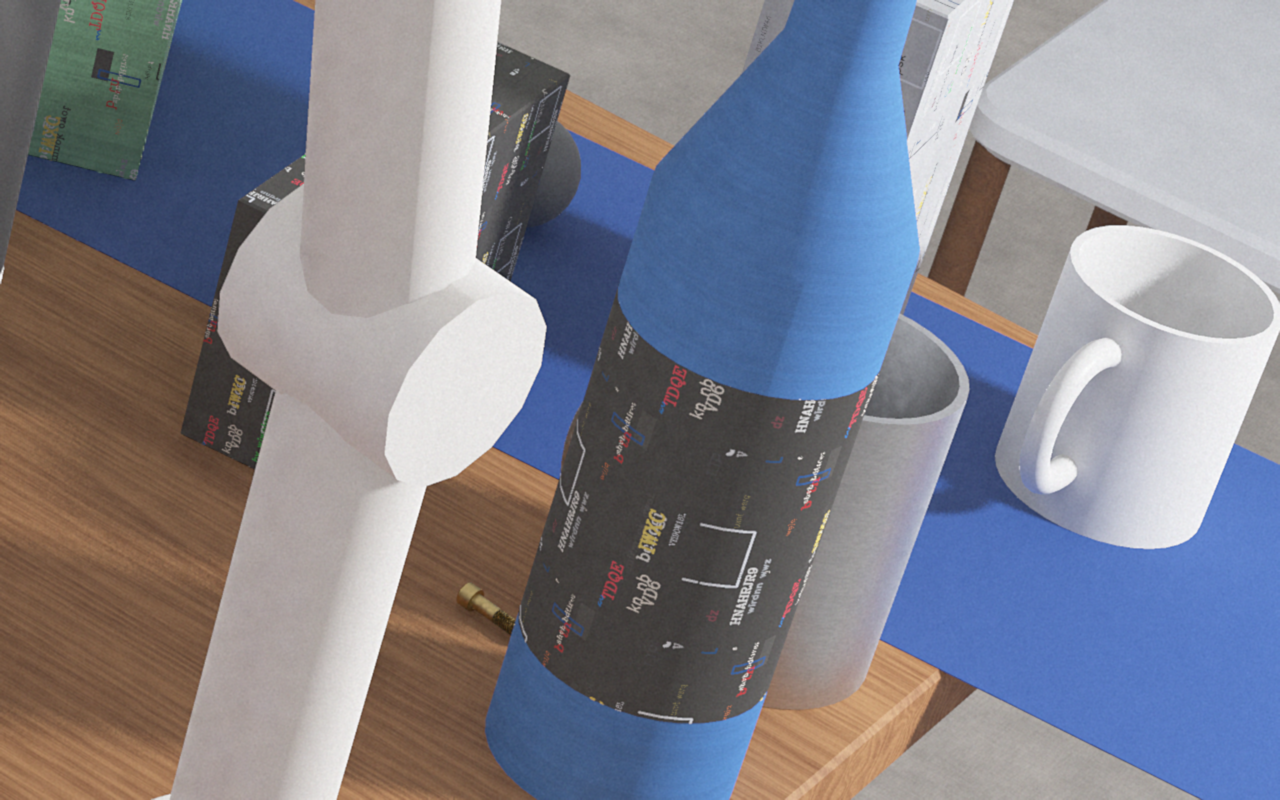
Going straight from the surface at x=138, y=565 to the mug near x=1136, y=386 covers 35.0 centimeters.
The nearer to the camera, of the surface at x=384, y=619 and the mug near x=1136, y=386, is the surface at x=384, y=619.
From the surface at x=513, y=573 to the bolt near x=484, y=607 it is 3.3 centimeters.
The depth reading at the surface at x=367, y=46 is 85.5 centimeters.
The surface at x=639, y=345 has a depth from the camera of 106.5 centimeters.
